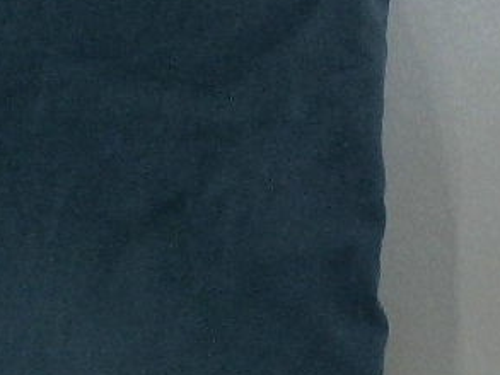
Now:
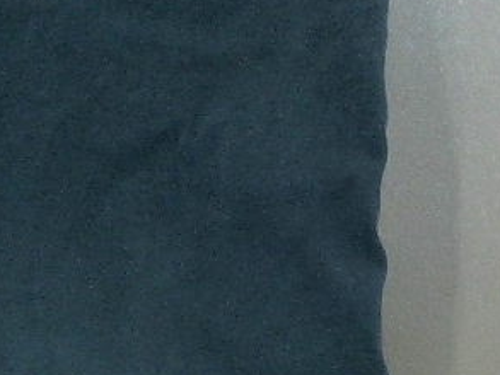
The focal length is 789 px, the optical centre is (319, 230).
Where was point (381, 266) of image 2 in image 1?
[381, 330]
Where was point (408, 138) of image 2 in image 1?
[407, 199]
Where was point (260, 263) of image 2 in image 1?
[266, 326]
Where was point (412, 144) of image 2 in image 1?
[410, 204]
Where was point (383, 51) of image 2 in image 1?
[380, 117]
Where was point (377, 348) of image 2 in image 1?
out of view
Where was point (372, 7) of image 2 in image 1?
[369, 73]
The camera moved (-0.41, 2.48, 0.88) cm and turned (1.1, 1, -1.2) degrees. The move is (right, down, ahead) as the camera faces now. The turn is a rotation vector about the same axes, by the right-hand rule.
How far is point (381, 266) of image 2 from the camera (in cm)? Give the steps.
In image 1: (381, 330)
Lens distortion: small
Corrected for the turn = (381, 330) rotated by (-1.1, -1, 1.2) degrees = (365, 346)
Shift in y = 346 − 266 = 80 px
Pixels from centre = 346 − 230 = 116 px
Depth = (focal length × move down − pixels from centre × move ahead) / shift = (789 × 2.48 − 116 × 0.88) / 80 = (1956.72 − 102.08) / 80 = 1854.64 / 80 = 23.2 cm
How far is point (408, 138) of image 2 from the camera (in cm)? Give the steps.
In image 1: (407, 199)
Lens distortion: small
Corrected for the turn = (407, 199) rotated by (-1.1, -1, 1.2) degrees = (394, 216)
Shift in y = 216 − 138 = 78 px
Pixels from centre = 216 − 230 = -14 px
Depth = (focal length × move down − pixels from centre × move ahead) / shift = (789 × 2.48 − (-14) × 0.88) / 78 = (1956.72 − (-12.32)) / 78 = 1969.04 / 78 = 25.2 cm
